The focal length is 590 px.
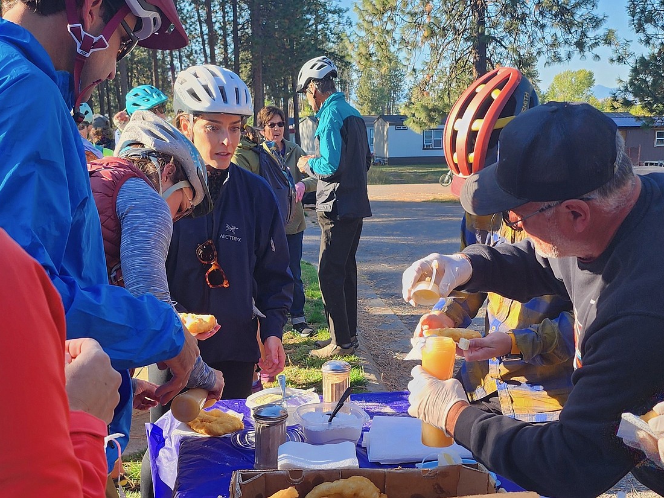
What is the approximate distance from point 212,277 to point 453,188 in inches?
60.5

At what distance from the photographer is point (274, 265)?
3614mm

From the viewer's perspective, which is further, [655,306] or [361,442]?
[361,442]

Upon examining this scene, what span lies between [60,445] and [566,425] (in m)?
1.58

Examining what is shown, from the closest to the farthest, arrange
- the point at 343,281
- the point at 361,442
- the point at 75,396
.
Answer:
1. the point at 75,396
2. the point at 361,442
3. the point at 343,281

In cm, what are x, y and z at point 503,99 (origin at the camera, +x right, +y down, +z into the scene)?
(99, -86, 343)

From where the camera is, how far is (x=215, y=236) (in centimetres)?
341

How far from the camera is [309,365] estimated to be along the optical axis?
656 cm

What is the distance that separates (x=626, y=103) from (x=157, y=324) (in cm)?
2079

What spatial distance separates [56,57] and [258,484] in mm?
1552

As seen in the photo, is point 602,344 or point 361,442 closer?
point 602,344

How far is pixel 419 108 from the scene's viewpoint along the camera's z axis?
2065cm

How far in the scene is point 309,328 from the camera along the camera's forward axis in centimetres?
777

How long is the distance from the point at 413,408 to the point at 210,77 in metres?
2.35

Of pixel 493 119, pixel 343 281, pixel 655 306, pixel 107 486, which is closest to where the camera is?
pixel 655 306

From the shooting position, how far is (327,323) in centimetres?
813

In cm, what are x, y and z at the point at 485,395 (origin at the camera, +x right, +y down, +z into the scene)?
(80, 77, 311)

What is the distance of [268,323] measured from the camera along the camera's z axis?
142 inches

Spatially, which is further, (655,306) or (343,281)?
(343,281)

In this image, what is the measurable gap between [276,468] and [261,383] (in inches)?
101

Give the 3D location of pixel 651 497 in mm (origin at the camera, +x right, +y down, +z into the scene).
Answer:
(2186, 1701, 4067)

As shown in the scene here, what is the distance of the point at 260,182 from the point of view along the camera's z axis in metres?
3.63

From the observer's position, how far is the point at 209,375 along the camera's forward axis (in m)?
2.43
